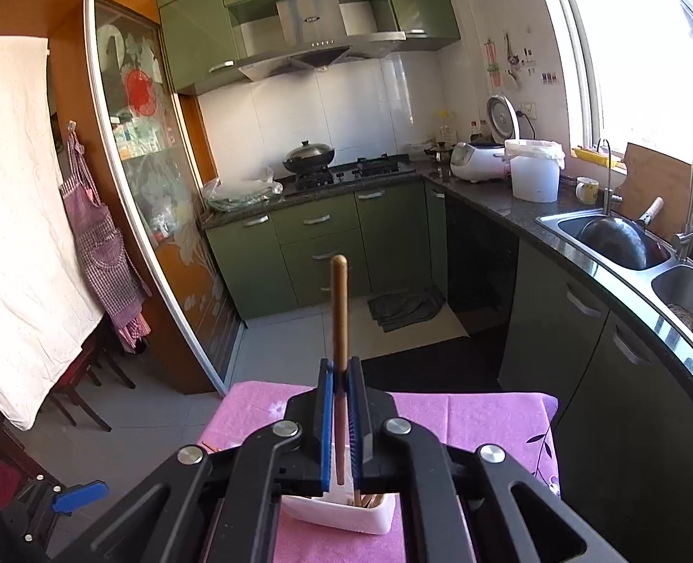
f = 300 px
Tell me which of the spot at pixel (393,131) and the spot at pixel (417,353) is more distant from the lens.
The spot at pixel (393,131)

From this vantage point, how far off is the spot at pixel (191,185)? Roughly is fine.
About 1.6 m

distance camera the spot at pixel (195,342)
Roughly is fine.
About 1.3 m

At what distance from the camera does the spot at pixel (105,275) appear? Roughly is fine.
About 1.0 m

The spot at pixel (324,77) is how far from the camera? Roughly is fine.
About 1.7 m

